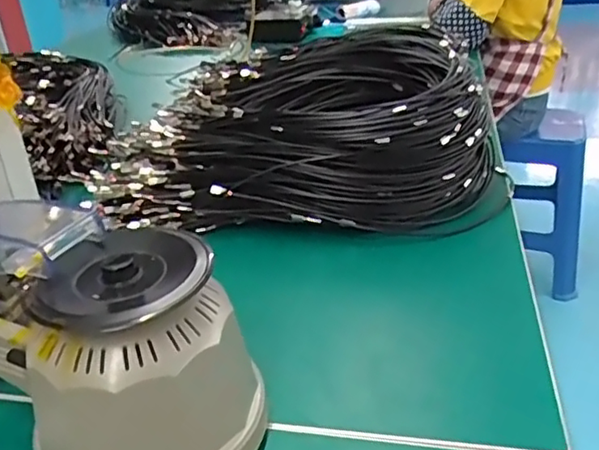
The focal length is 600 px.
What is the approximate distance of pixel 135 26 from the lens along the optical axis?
1.809 m

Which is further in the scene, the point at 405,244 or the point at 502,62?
the point at 502,62

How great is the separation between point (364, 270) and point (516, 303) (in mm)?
156

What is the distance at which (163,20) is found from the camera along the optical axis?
5.745ft

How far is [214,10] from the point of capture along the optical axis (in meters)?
2.104

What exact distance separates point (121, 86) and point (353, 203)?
3.228 ft

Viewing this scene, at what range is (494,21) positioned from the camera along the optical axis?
4.936ft

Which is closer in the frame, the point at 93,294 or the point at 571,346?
the point at 93,294

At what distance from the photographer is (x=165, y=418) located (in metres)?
0.419

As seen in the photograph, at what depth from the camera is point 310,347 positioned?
529 mm

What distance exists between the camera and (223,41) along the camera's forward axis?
66.61 inches

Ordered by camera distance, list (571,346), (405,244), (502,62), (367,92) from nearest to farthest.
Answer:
(405,244) → (367,92) → (502,62) → (571,346)

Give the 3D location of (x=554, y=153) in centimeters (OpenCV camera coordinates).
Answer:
(70.3, -19.8, 166.4)

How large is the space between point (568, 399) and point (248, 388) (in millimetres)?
1689

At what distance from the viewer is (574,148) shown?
165.2 centimetres

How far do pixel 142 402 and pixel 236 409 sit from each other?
0.065 m

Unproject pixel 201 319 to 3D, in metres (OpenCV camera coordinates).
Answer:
(-0.061, 0.059, 0.380)

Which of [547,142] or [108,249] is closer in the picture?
[108,249]

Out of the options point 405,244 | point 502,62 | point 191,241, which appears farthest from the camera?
point 502,62

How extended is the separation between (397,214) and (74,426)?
16.48 inches

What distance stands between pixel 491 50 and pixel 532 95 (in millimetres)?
200

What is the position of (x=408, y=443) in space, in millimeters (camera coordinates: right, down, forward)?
(77, 155, 428)

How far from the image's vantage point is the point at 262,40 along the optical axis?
1580 millimetres
